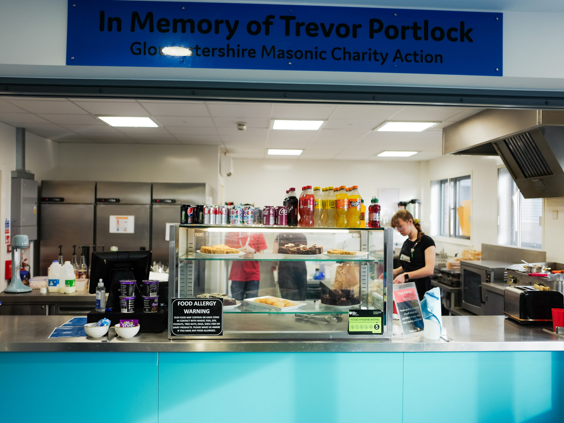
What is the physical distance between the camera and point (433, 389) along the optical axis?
2160 millimetres

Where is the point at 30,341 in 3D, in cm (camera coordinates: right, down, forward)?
(-131, 68, 212)

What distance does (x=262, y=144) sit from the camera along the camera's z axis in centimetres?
659

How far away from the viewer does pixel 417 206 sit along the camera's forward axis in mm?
8231

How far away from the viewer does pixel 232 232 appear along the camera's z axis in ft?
7.68

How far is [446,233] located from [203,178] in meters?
4.58

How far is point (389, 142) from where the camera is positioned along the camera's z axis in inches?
244

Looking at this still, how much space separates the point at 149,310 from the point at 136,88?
1.21m

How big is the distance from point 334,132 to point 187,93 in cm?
380

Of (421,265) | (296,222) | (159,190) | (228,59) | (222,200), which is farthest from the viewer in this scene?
(222,200)

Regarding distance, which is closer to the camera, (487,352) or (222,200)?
(487,352)

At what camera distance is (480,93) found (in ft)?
6.71

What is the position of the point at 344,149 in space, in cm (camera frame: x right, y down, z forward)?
(107, -106, 688)

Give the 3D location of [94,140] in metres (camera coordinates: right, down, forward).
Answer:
(-2.95, -1.12, 6.38)

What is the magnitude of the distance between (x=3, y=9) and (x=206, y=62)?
0.96m

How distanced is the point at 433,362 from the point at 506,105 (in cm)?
142

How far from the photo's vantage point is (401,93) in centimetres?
201

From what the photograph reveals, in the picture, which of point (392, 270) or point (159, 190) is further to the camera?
point (159, 190)

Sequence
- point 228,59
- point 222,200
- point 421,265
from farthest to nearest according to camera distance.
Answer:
point 222,200 → point 421,265 → point 228,59

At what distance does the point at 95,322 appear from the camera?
2.26m

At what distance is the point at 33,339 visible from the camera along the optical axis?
217 centimetres

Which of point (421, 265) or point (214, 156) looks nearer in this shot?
point (421, 265)

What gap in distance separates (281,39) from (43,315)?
3441 mm
